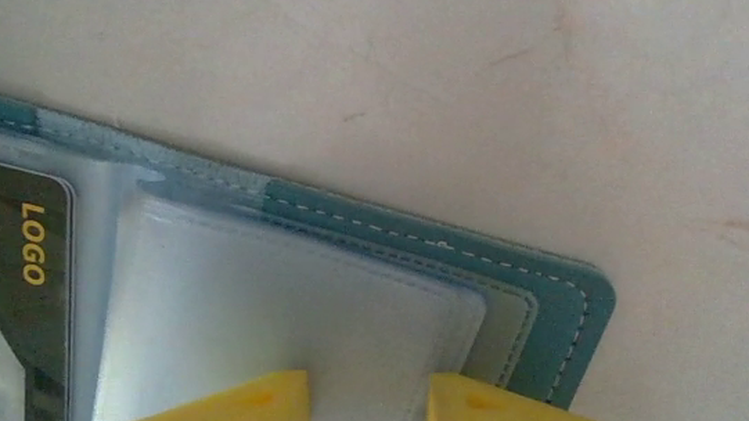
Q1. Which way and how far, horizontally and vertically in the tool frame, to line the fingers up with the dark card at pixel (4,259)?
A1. left 6.5 cm, then up 2.0 cm

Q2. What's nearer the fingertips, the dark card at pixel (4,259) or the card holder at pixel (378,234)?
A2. the card holder

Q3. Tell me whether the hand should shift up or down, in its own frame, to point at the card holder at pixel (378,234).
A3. up

